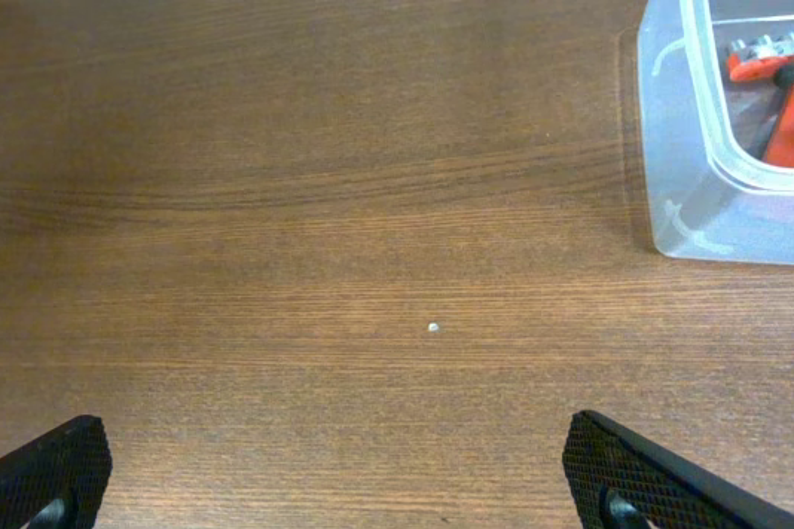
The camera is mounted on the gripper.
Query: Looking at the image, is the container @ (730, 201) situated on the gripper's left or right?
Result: Pretty sure it's right.
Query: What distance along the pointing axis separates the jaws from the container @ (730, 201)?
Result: Approx. 0.108 meters.
